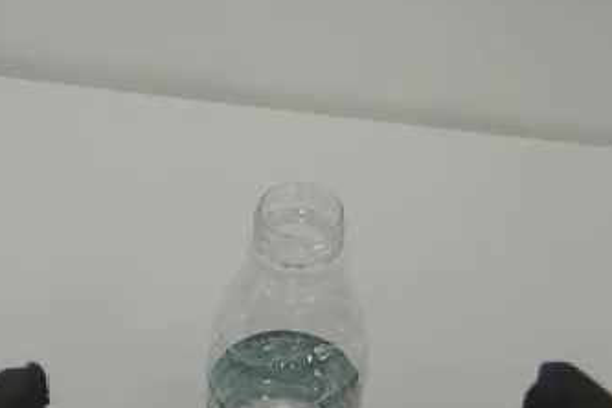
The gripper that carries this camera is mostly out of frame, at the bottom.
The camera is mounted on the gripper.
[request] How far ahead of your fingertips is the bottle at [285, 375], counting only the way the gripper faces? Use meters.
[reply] 0.164 meters.
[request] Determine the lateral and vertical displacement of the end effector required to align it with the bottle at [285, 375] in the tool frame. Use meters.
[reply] Right: 0.004 meters, then down: 0.111 meters.
